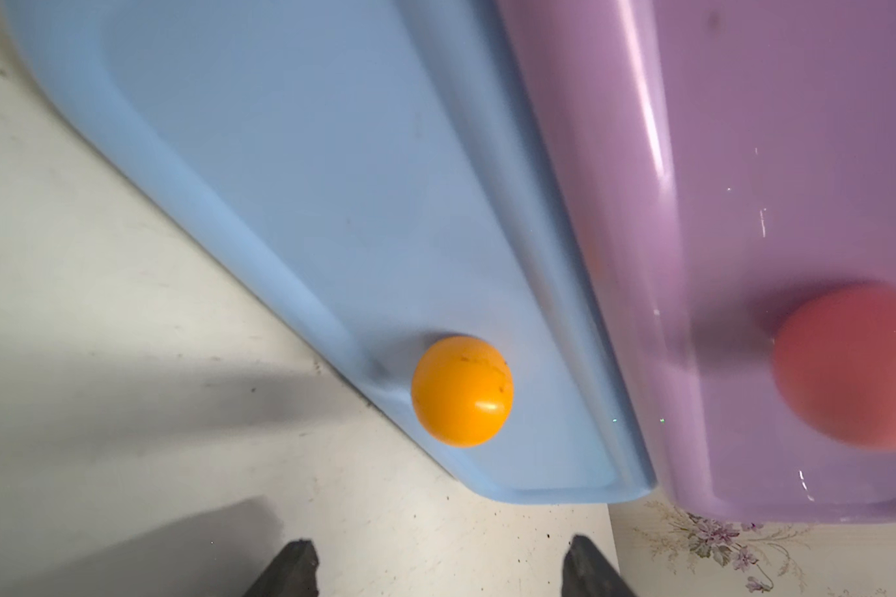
> Fingertips: closer than 3.9 centimetres to the pink knob at [877, 362]?
No.
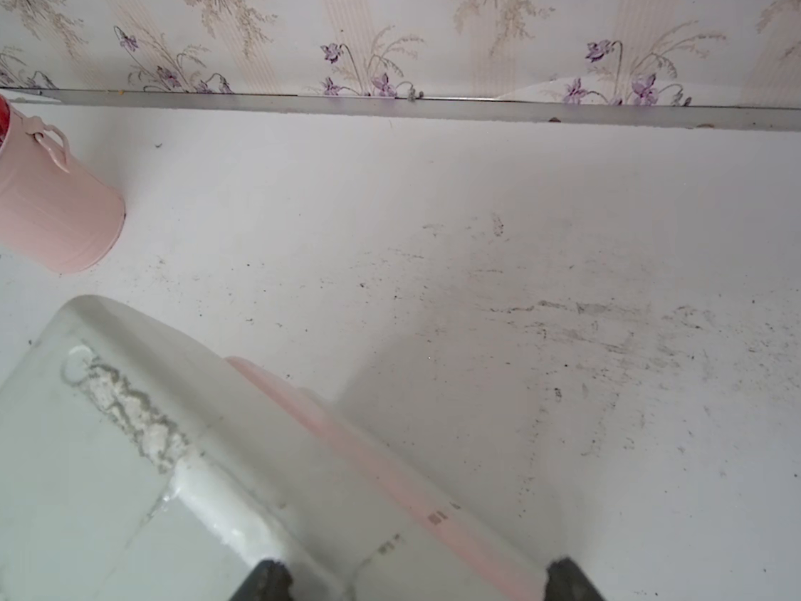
> Fingertips: closer than 20 centimetres to the pink pen cup at [38, 202]?
No.
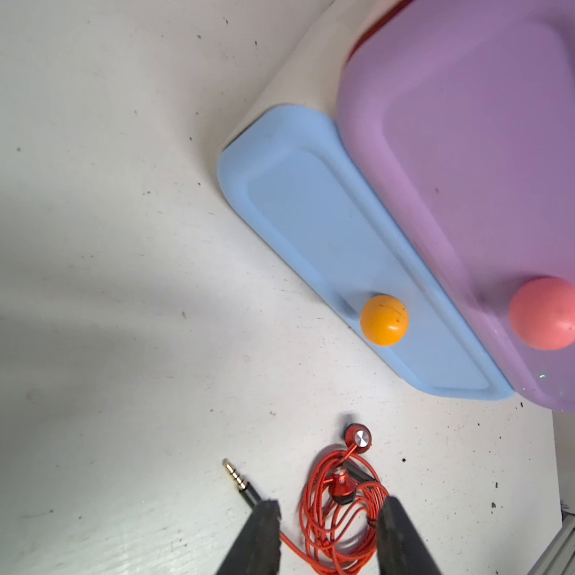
> Fingertips: closer than 5 centimetres to the purple drawer at [507, 107]?
No.
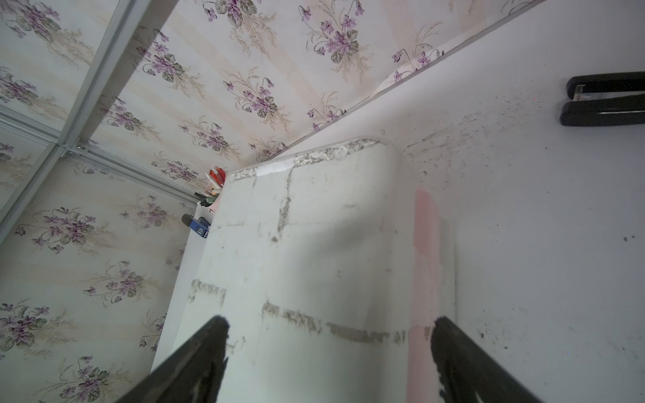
> Fingertips: closer than 77 centimetres to the black stapler at [592, 84]?
Yes.
